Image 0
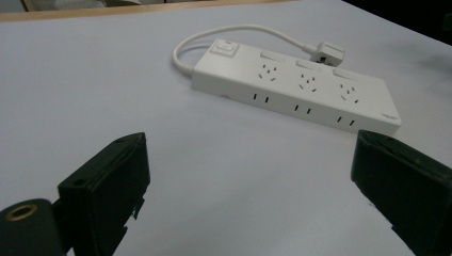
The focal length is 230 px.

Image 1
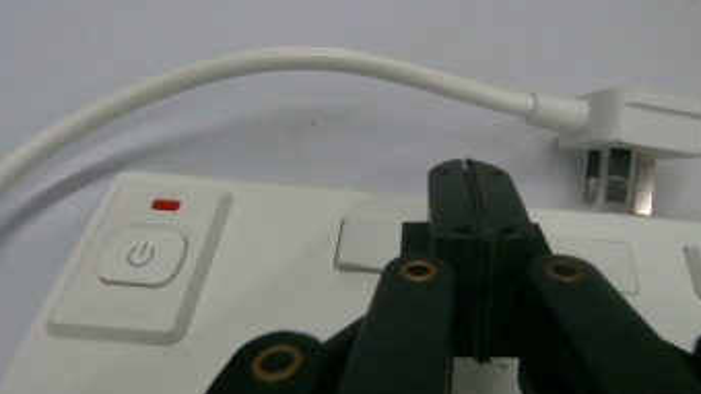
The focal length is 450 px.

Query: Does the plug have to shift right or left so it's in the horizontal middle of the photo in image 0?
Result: left
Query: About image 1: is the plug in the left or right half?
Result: right
